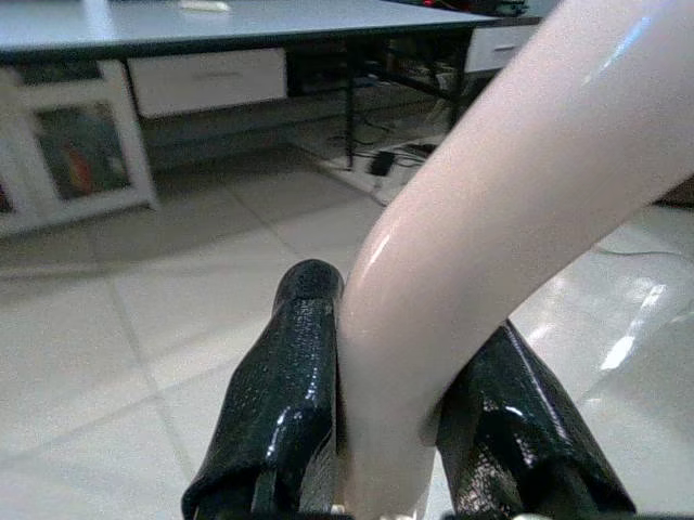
deeper of pixel (671,178) and pixel (106,391): pixel (106,391)
pixel (395,25) z-depth: 97.6cm
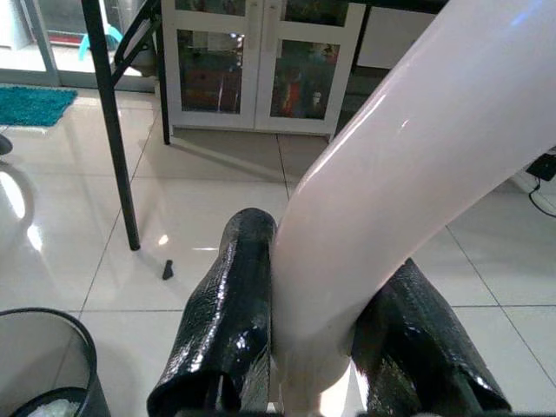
deeper of pixel (62,357) and pixel (345,56): pixel (345,56)
pixel (197,55) z-depth: 117.2cm
